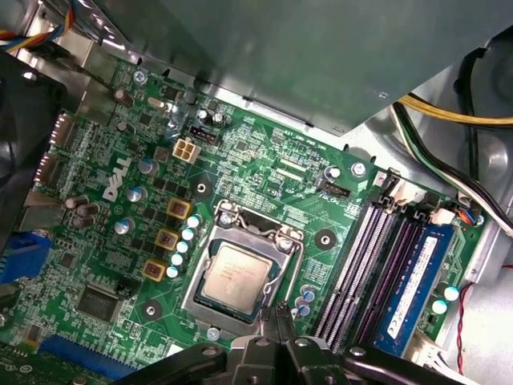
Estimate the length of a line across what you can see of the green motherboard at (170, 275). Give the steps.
True size: about 15.9 cm
Opposite edges: (133, 367), (239, 108)
Apparent size = sqrt((239 - 133)^2 + (367 - 108)^2) = 280 px
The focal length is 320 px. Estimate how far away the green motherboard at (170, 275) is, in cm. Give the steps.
Distance from the camera = focal length * true size / apparent size = 320 * 15.9 / 280 = 18.2 cm
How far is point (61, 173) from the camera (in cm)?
17.9
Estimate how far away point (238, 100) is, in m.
0.187
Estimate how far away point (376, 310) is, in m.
0.171
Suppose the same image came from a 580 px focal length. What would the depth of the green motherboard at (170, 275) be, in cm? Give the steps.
Distance from the camera = focal length * true size / apparent size = 580 * 15.9 / 280 = 32.9 cm
